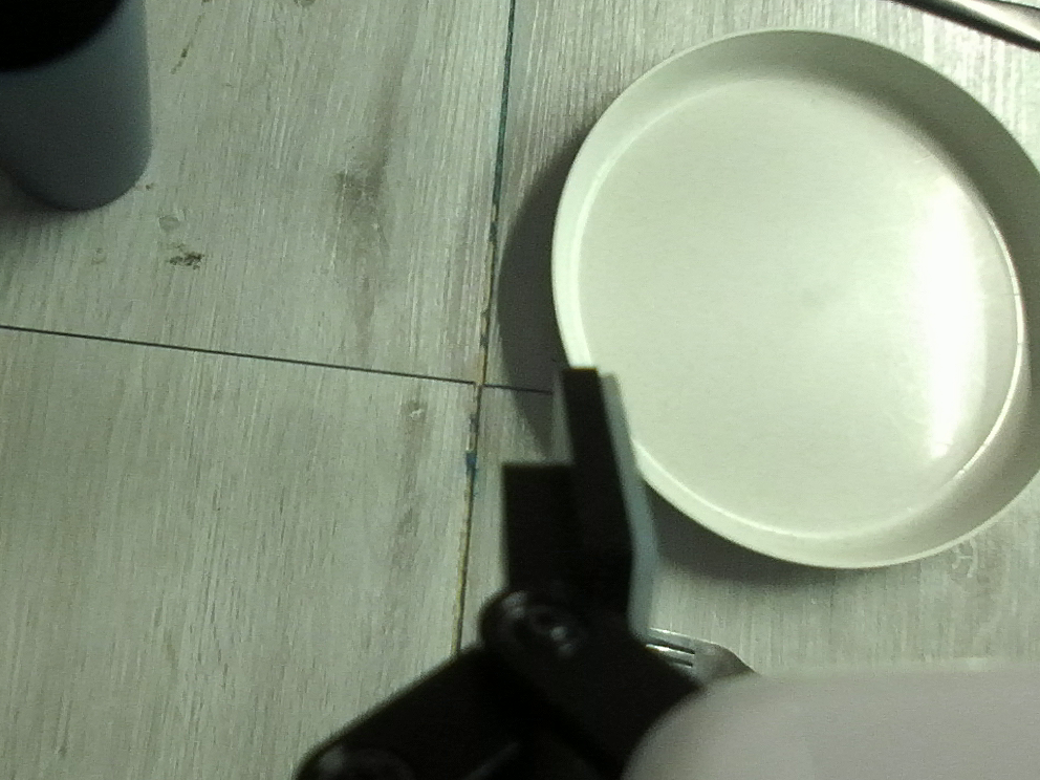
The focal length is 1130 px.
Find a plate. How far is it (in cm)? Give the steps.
Location: (817, 268)
Opposite edges: (672, 59), (974, 531)
Apparent size = √((974 − 672)² + (531 − 59)²) = 560 px
True size ≈ 25.1 cm
Depth = focal length × true size / apparent size = 1130 × 25.1 / 560 = 50.6 cm
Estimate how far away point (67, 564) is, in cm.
45.8
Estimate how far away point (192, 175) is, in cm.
50.0
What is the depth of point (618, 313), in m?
0.510
